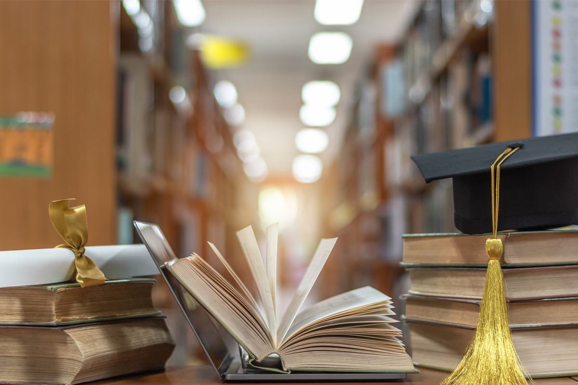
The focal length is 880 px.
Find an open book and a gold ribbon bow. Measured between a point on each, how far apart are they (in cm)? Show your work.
Open book: at (295, 329), depth ~ 93.2 cm
Gold ribbon bow: at (75, 239), depth ~ 94.4 cm
Gap across the image ~ 25.3 cm
Depth gap = 94.4 - 93.2 = 1.2 cm
Straight-line distance = sqrt(gap across the image**2 + depth gap**2) = sqrt(25.3**2 + 1.2**2) = 25.3 cm
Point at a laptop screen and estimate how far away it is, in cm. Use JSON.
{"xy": [186, 301], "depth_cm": 100.3}
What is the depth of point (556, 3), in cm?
146.2
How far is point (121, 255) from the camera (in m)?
1.009
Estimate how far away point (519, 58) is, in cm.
147.8
